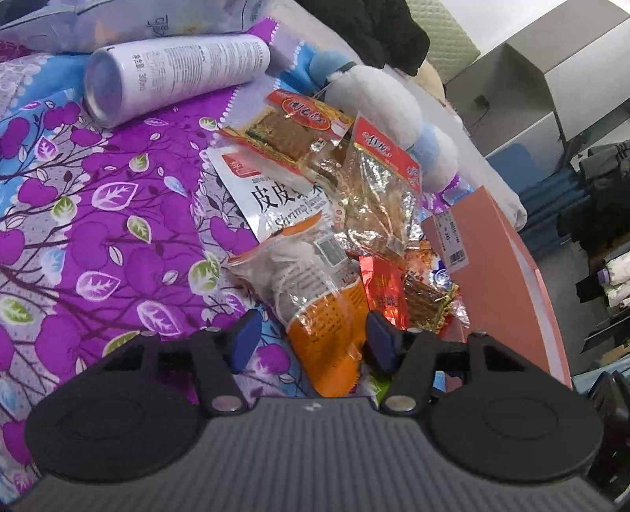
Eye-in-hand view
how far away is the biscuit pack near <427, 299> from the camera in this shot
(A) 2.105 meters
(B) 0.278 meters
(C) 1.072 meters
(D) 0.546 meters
B
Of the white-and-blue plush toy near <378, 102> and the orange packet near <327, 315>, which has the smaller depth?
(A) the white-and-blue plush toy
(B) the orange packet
B
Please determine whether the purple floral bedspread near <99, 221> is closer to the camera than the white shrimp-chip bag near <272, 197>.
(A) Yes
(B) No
A
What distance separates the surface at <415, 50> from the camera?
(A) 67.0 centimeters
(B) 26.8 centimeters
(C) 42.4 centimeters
A
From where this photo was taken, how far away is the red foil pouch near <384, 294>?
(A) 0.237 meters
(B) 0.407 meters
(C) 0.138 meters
A
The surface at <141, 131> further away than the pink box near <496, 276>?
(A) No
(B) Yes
A
